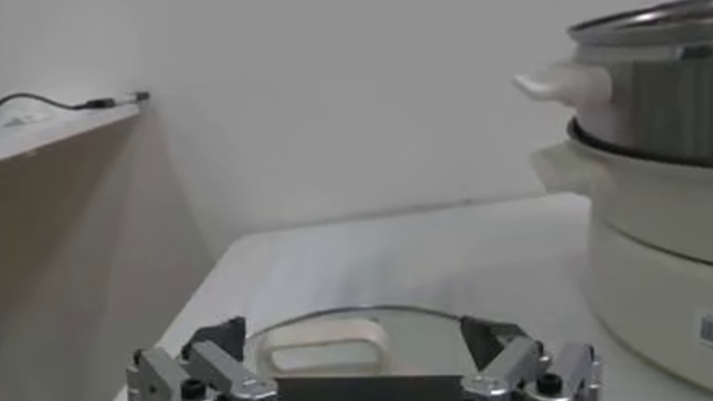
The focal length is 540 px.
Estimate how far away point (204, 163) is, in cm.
74.6
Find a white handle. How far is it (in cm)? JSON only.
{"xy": [573, 83], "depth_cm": 32.8}
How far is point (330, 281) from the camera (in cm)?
56.2
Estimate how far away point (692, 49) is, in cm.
26.3
